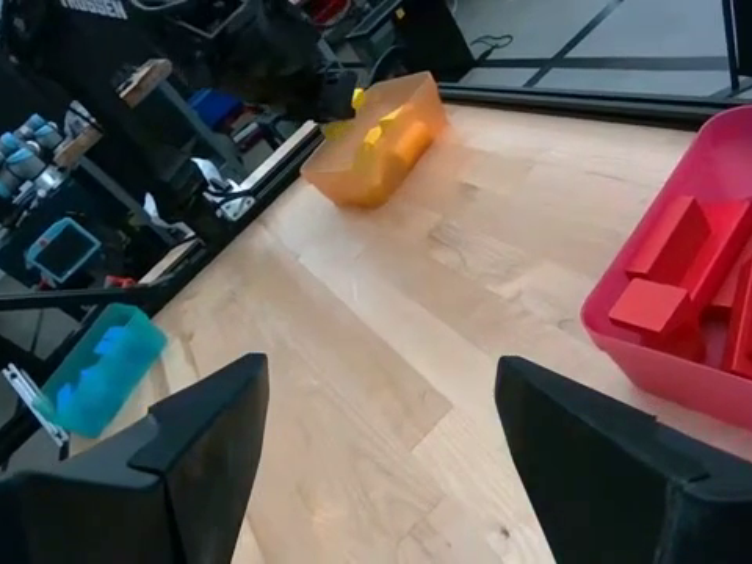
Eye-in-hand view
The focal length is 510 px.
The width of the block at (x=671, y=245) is 30 millimeters.
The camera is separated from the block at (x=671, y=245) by 293 millimeters.
